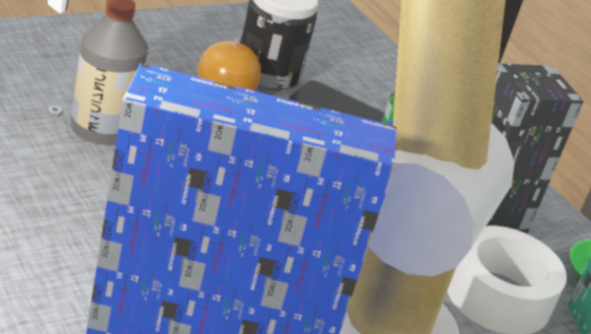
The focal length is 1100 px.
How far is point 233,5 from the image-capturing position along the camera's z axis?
1538 mm

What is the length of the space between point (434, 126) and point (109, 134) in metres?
0.455

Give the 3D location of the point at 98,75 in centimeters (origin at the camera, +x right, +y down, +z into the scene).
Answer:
(-20.5, -9.6, 115.3)

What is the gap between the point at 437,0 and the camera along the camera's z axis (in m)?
0.813

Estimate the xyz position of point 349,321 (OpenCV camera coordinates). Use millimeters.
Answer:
(49, 140, 1002)

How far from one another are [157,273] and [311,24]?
55.8 centimetres

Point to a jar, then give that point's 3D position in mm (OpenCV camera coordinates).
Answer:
[279,31], at (-19, -163, 1320)

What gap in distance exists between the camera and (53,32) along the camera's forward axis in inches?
54.05

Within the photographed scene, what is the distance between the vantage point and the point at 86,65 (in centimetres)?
115.6

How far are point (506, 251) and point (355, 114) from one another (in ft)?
0.964

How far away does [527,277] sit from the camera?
45.27 inches

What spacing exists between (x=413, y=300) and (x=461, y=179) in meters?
0.138

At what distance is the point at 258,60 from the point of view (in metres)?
1.312

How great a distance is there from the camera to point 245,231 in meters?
0.824

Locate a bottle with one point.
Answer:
[107, 71]

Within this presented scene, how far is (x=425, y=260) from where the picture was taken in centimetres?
90.0
